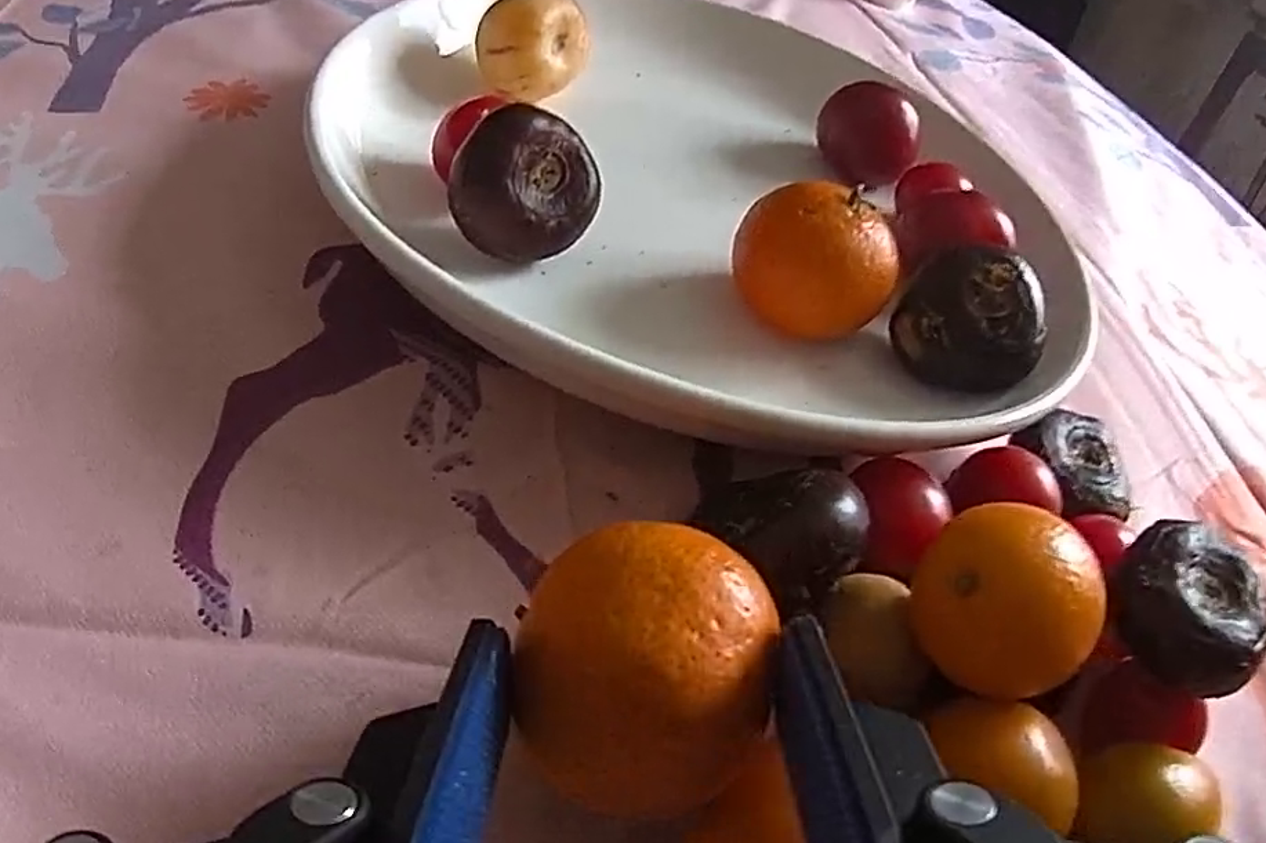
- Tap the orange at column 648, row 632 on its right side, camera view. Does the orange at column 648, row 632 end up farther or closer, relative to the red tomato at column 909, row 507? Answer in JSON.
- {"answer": "farther"}
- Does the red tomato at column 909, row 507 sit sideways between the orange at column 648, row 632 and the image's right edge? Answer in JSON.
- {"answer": "yes"}
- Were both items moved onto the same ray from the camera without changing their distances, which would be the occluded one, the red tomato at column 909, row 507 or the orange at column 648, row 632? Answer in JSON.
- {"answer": "the red tomato"}
